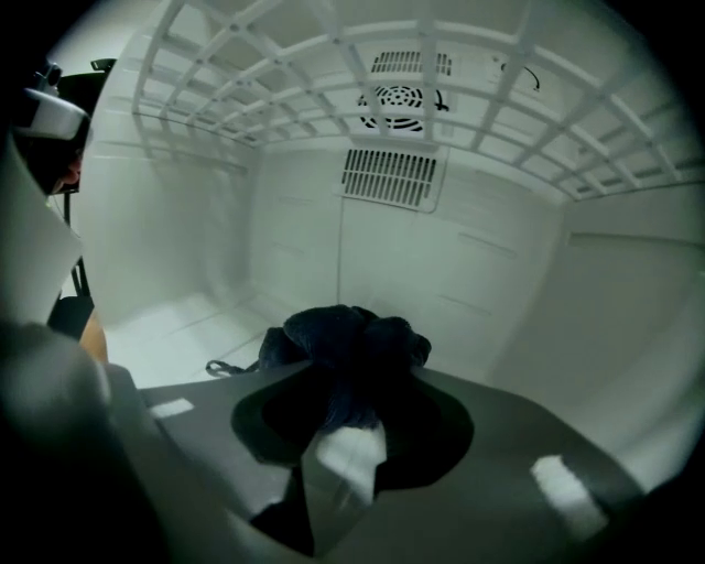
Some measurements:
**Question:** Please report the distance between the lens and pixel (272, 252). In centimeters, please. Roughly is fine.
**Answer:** Roughly 21 centimeters.

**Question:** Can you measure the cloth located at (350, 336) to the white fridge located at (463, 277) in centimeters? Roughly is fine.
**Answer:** About 11 centimeters, straight-line.

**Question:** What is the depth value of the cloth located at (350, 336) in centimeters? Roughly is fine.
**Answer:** Looks like 9 centimeters.

